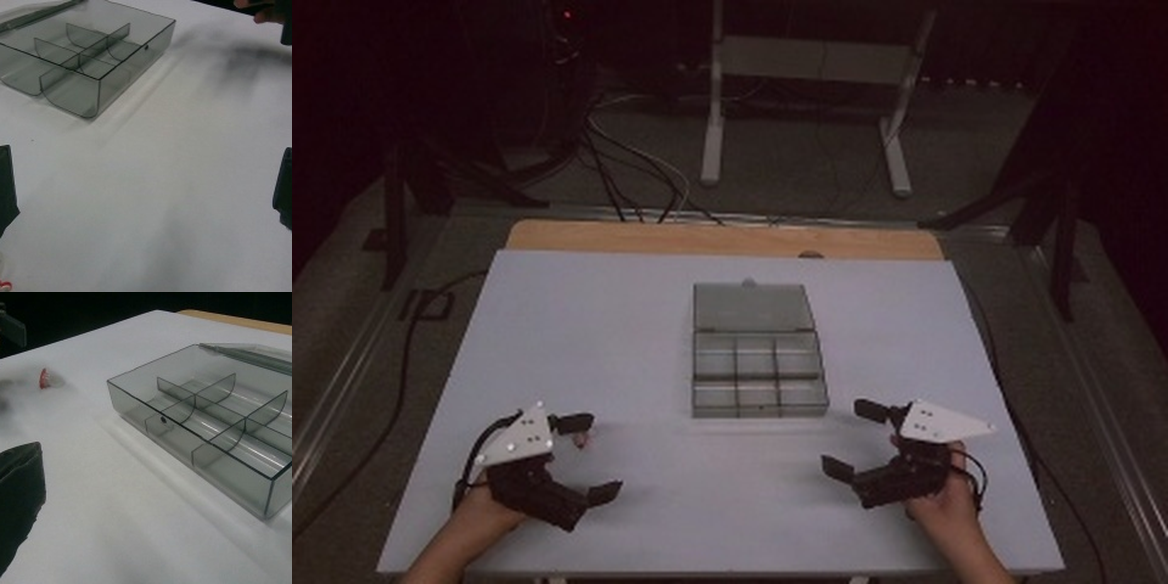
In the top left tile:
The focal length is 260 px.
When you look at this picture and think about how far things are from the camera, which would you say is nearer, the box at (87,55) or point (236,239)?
point (236,239)
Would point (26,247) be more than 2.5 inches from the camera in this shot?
yes
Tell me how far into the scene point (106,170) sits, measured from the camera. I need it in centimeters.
19.6 centimeters
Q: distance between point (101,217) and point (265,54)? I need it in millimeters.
373 millimeters
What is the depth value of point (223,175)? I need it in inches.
8.5 inches
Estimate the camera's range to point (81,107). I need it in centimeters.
22.7 centimeters
